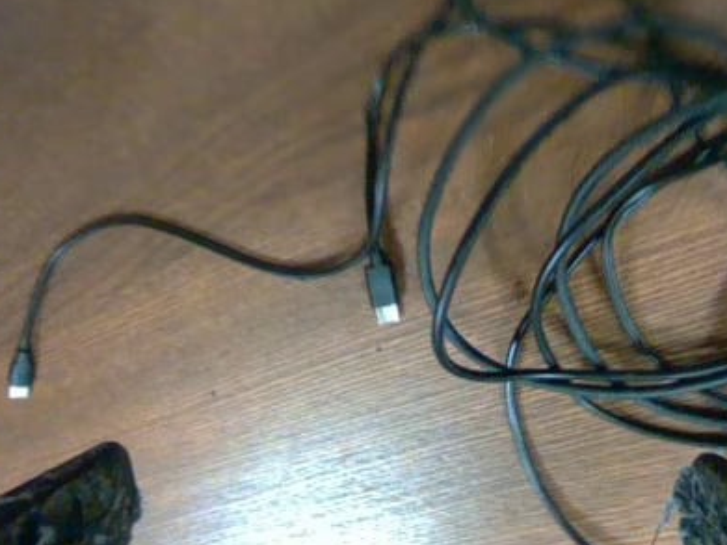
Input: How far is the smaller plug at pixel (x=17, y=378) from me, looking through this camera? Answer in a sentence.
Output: It's about 31.3 cm away.
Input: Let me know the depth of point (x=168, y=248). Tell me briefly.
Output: Roughly 26.0 cm from the viewpoint.
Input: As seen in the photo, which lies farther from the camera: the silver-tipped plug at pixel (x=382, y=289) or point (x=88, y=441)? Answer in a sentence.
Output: Point (x=88, y=441) is the more distant one.
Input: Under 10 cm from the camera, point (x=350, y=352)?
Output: no
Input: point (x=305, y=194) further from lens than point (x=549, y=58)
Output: yes
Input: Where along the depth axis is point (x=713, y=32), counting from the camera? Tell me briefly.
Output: Approximately 16.1 cm.
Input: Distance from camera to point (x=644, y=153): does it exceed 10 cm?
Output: yes
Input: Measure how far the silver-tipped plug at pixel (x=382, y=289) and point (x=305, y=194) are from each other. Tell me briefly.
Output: 4.6 cm
